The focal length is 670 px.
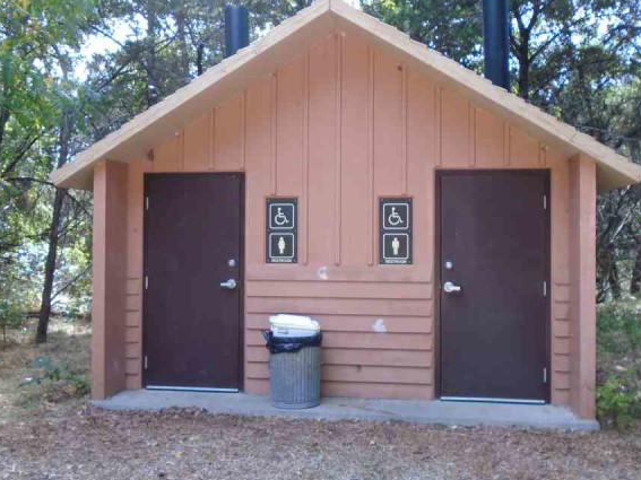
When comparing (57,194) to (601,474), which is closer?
(601,474)

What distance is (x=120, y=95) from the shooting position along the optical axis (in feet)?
42.8

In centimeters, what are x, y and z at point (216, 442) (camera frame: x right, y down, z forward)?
(-84, 164, 545)

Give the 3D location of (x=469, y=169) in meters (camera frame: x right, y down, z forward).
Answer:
(1.45, -0.68, 6.46)

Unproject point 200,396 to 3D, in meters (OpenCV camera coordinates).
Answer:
(-1.19, 1.56, 6.67)

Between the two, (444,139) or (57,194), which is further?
(57,194)

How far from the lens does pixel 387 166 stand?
21.5ft

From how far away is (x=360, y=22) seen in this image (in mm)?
5836

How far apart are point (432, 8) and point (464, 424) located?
25.9ft

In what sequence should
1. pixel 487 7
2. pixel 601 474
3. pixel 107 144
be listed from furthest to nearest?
1. pixel 487 7
2. pixel 107 144
3. pixel 601 474

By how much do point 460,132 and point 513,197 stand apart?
0.81m

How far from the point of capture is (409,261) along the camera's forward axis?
6.50m

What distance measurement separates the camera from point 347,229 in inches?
260

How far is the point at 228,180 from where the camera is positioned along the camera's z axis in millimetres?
6817

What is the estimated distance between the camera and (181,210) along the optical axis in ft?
22.6

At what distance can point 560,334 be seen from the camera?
6.26 meters

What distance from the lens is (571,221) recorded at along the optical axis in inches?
244

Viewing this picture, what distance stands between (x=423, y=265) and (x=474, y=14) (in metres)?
6.60

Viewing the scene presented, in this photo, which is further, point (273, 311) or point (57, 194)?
point (57, 194)

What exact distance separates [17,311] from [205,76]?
6.35m

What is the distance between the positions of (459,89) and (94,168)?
11.7 ft

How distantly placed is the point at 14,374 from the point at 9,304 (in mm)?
2539

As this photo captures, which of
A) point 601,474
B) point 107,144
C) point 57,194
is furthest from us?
point 57,194
